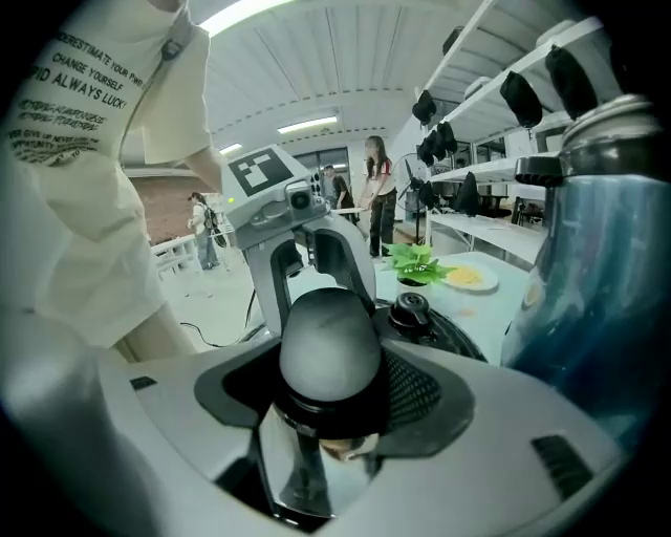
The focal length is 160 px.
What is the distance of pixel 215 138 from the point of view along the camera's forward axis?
254.0cm

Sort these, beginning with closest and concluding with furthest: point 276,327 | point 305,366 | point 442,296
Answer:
point 305,366 < point 276,327 < point 442,296

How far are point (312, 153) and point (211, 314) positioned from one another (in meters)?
4.87

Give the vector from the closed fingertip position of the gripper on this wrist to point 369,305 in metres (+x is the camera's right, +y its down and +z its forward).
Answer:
(0.037, -0.019, 0.018)

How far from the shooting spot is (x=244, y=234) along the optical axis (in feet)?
0.48

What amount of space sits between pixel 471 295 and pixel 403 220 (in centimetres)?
438.6

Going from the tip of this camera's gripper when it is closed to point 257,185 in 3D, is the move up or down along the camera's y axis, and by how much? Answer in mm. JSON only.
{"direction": "up", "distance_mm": 129}

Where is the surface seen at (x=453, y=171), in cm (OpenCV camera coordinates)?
(87.9, -67.2, 89.0)

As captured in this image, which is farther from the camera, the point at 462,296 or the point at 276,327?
the point at 462,296

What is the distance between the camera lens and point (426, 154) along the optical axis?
1.13m

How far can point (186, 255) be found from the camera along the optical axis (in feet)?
5.10

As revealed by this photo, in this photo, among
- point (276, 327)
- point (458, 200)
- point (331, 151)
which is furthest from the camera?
point (331, 151)

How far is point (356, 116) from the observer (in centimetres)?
291.1

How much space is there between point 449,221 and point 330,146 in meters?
4.36

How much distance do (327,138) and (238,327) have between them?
5.01m

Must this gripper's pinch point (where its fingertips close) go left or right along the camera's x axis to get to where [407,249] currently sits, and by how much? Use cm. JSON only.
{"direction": "right", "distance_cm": 12.6}

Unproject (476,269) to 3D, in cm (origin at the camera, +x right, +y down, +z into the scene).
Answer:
(34.2, 1.2, 30.1)

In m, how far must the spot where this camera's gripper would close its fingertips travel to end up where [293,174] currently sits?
0.15

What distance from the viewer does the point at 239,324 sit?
4.073 feet

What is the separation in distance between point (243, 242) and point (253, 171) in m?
0.07

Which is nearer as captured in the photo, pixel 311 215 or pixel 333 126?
pixel 311 215

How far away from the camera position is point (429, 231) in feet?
4.90

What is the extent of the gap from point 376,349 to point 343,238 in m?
0.10

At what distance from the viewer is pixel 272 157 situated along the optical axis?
0.15 metres

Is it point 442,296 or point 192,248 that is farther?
point 192,248

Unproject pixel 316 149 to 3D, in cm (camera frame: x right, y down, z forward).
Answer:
(-48.5, -339.0, 409.0)

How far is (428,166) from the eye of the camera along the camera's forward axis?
4.024 feet
